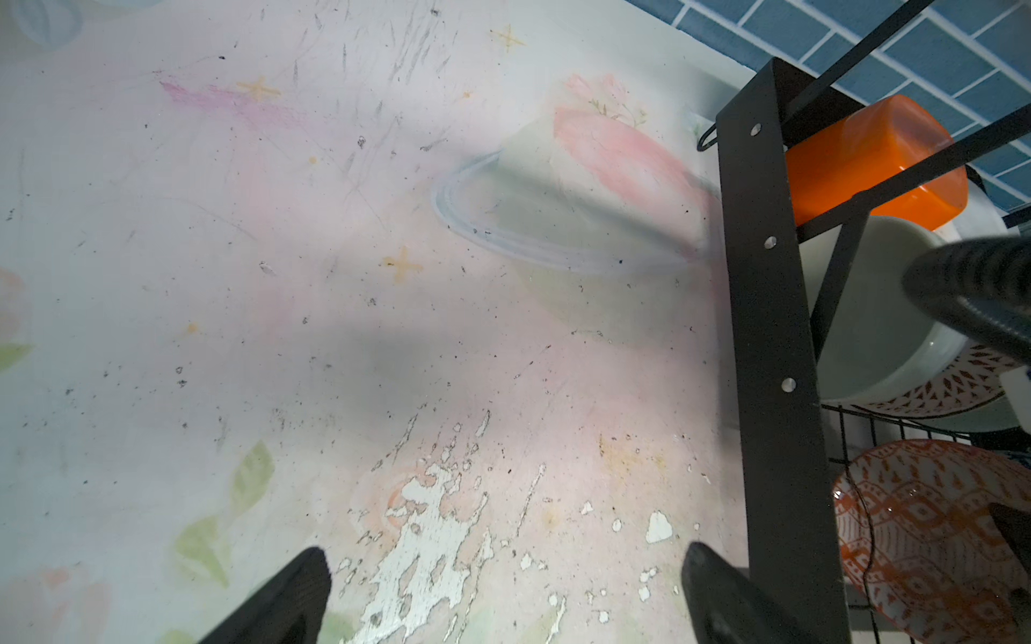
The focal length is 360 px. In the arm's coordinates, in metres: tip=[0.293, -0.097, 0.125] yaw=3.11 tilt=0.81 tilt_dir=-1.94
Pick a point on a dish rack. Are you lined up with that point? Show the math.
Dish rack: pixel (769, 334)
Where the gripper would land if it went straight down: (435, 501)
Offset right in the image ≈ 0.214 m
Offset up in the image ≈ 0.097 m
Image right, in the arm's axes = (cos(yaw), sin(yaw)) = (cos(3.11), sin(3.11)) = (-1.000, 0.032)
Image up, in the arm's axes = (-sin(yaw), cos(yaw)) = (-0.032, -1.000)
Move = offset right · image right + offset up · image up = 0.214 · (-1.000, 0.032) + 0.097 · (-0.032, -1.000) = (-0.217, -0.090) m
Target = tip + move = (0.293, -0.097) + (-0.217, -0.090) = (0.076, -0.187) m
Distance to move = √((-0.217)² + (-0.090)²) = 0.235 m
Lined up (within 0.02 m)? 0.235 ≥ 0.02, so no
